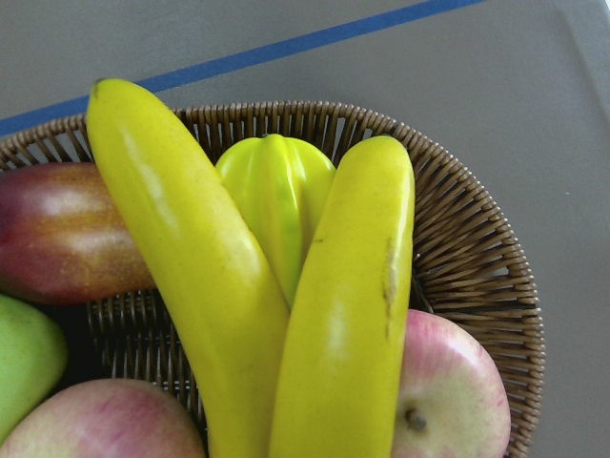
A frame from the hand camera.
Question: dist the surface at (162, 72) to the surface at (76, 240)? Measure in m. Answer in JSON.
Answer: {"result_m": 0.129}

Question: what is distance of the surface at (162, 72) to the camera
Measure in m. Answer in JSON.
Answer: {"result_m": 0.268}

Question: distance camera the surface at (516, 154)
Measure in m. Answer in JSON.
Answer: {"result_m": 0.272}

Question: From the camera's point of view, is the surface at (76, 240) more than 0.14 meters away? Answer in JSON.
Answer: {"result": true}

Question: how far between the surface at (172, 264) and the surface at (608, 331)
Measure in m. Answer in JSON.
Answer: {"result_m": 0.253}

